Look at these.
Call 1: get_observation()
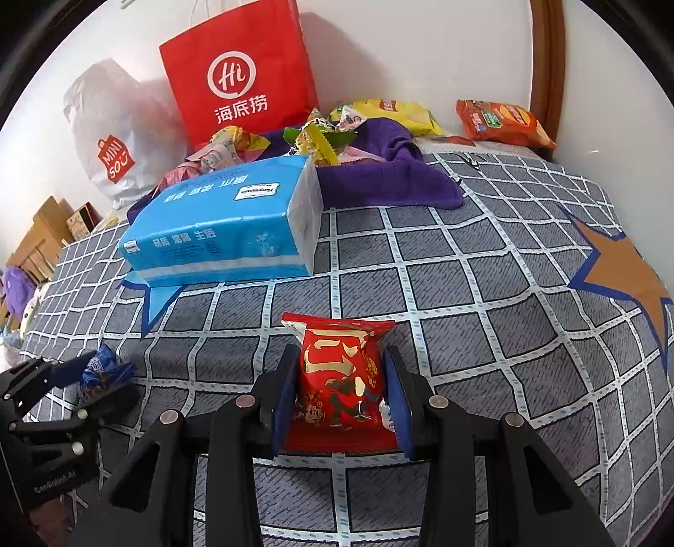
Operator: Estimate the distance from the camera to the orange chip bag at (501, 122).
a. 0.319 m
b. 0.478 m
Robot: a
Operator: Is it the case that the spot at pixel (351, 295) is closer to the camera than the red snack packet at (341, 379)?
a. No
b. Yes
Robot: a
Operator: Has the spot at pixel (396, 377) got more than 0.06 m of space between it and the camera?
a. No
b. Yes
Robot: b
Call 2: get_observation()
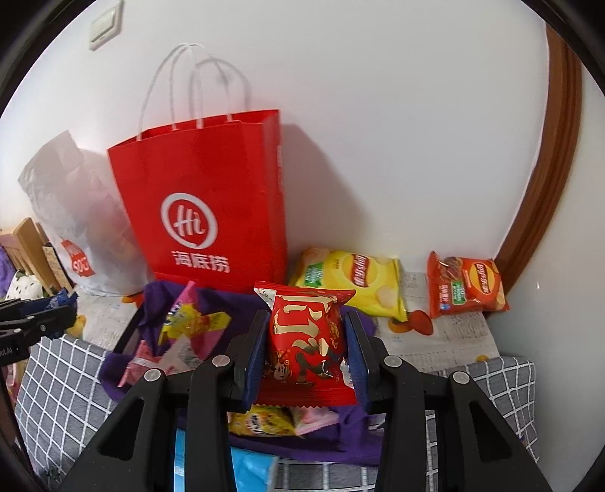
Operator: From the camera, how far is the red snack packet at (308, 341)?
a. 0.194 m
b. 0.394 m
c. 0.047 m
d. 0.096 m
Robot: d
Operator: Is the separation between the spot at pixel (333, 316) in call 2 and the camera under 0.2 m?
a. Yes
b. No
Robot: a
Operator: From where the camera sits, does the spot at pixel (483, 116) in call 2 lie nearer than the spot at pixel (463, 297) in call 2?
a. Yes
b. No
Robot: a
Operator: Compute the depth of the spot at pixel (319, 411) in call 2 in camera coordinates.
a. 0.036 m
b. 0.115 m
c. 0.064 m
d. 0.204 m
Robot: d
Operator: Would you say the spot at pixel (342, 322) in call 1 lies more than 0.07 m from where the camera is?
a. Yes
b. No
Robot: a
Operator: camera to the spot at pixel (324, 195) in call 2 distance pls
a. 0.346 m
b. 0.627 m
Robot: a
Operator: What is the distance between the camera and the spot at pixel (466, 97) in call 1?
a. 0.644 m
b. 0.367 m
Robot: b
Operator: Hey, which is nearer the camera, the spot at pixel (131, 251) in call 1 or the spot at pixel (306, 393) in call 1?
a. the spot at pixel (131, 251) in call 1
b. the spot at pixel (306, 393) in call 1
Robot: b
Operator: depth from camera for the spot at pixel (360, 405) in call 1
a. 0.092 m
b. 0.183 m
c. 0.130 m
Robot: a
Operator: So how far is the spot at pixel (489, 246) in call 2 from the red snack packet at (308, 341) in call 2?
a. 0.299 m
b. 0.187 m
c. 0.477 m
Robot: c
